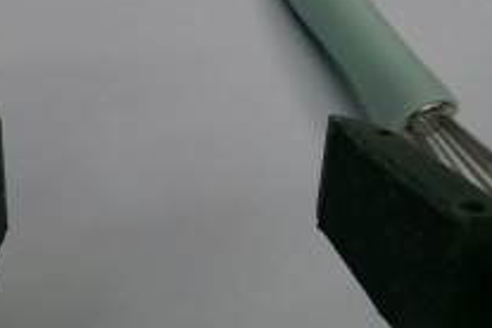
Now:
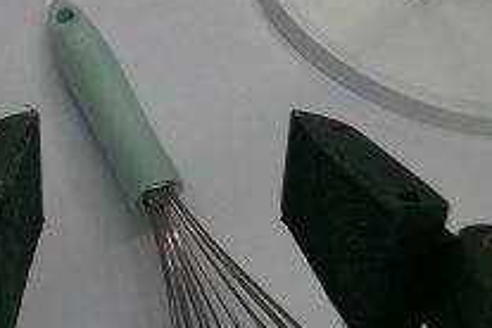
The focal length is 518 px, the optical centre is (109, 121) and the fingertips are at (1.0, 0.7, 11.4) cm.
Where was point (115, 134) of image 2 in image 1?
[366, 52]
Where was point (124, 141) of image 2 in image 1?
[380, 59]
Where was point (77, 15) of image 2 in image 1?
out of view
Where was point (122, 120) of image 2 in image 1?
[375, 38]
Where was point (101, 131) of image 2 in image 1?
[345, 50]
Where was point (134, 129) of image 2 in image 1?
[391, 48]
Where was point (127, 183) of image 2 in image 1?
[382, 105]
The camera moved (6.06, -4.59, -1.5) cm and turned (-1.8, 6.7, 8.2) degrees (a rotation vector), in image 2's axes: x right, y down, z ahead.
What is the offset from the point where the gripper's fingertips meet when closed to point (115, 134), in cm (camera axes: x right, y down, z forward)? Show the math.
In image 1: (366, 52)
Lens distortion: small
Corrected for the turn = (366, 52) rotated by (1.8, -6.7, -8.2) degrees = (283, 9)
Parallax in x = 283 − 115 = 168 px
Pixels from centre = 283 − 109 = 174 px
Depth = (focal length × move right − pixels from centre × move ahead) ÷ parallax = (518 × 6.06 − 174 × (-1.5)) ÷ 168 = (3139.08 − (-261)) ÷ 168 = 3400.08 ÷ 168 = 20.2 cm
Right of the camera = (x − centre x) × depth ÷ focal length = (115 − 109) × 20.2 ÷ 518 = 0.2 cm
Down from the camera = (y − centre y) × depth ÷ focal length = (134 − 121) × 20.2 ÷ 518 = 0.5 cm
From the fingertips = (right, down, depth) − fingertips = (0.2, 0.5, 20.2) − (1.0, 0.7, 11.4) = (-0.8, -0.2, 8.8) cm
Would the fingertips close on that exact spot? no
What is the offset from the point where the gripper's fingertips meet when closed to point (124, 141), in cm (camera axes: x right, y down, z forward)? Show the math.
In image 1: (380, 59)
Lens distortion: small
Corrected for the turn = (380, 59) rotated by (1.8, -6.7, -8.2) degrees = (296, 14)
Parallax in x = 296 − 124 = 172 px
Pixels from centre = 296 − 109 = 187 px
Depth = (focal length × move right − pixels from centre × move ahead) ÷ parallax = (518 × 6.06 − 187 × (-1.5)) ÷ 172 = (3139.08 − (-280.5)) ÷ 172 = 3419.58 ÷ 172 = 19.9 cm
Right of the camera = (x − centre x) × depth ÷ focal length = (124 − 109) × 19.9 ÷ 518 = 0.6 cm
Down from the camera = (y − centre y) × depth ÷ focal length = (141 − 121) × 19.9 ÷ 518 = 0.8 cm
From the fingertips = (right, down, depth) − fingertips = (0.6, 0.8, 19.9) − (1.0, 0.7, 11.4) = (-0.4, 0.1, 8.5) cm
Would the fingertips close on that exact spot? no
